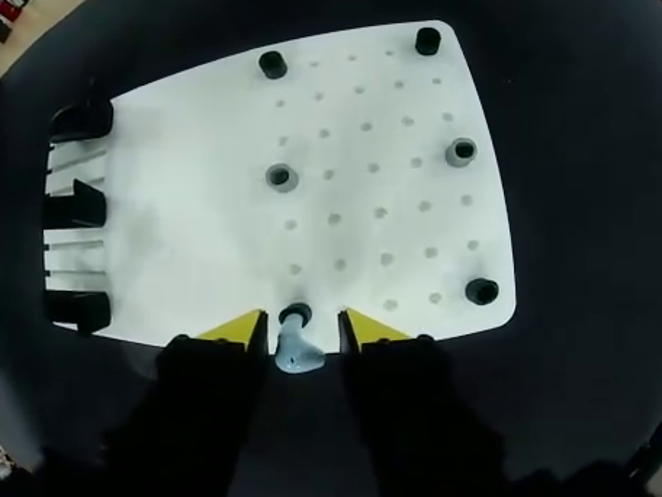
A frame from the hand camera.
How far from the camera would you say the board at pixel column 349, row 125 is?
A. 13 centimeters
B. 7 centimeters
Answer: A. 13 centimeters
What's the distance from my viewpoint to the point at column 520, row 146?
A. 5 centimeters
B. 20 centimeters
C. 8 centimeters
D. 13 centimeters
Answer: D. 13 centimeters
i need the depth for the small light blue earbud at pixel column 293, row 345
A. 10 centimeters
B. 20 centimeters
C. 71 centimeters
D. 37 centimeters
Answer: A. 10 centimeters
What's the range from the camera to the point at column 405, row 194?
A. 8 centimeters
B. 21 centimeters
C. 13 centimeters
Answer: C. 13 centimeters
